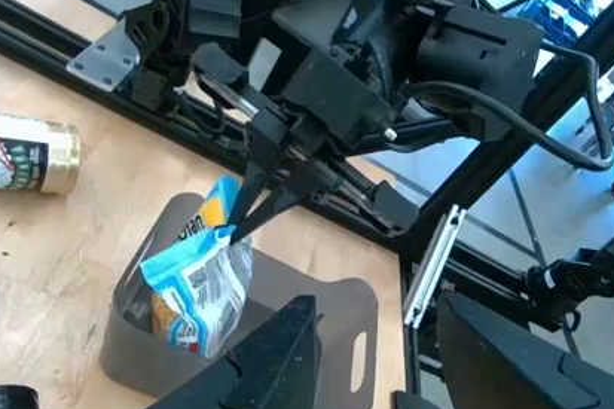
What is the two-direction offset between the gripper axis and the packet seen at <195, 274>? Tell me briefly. Go 9.3 centimetres to the left and 7.4 centimetres down.
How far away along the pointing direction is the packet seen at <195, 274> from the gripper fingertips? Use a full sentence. The gripper's remaining advance to be level with the packet seen at <195, 274> is 17.0 centimetres.
